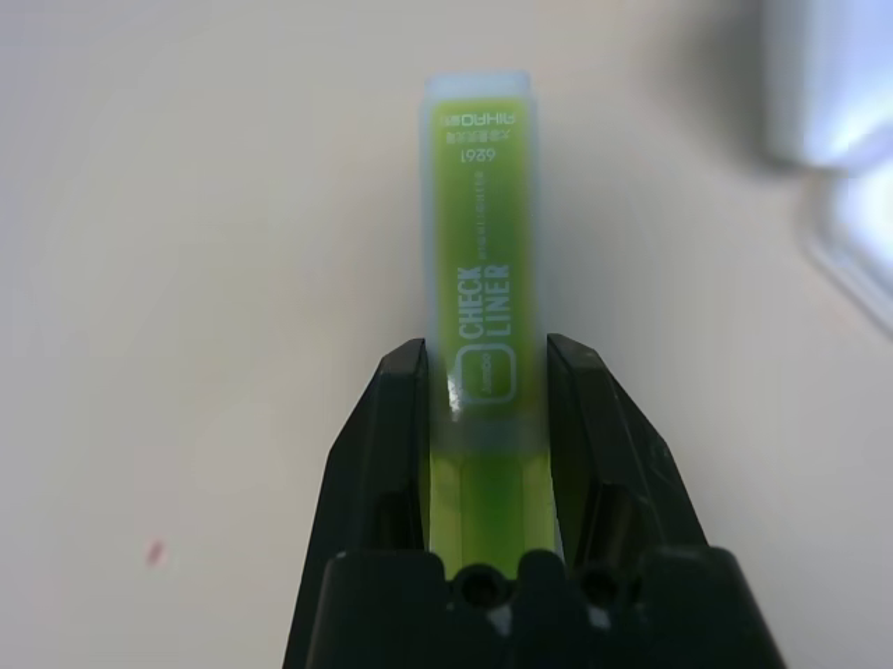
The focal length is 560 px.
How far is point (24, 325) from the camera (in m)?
0.224
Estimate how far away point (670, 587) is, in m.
0.060
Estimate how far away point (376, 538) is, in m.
0.072
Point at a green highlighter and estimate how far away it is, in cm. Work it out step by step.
Position in the image: (491, 480)
Edge pixels: (427, 326), (538, 324)
Apparent size = √((538 − 427)² + (326 − 324)²) = 111 px
Actual size ≈ 2.2 cm
Depth = focal length × actual size / apparent size = 560 × 2.2 / 111 = 11.1 cm
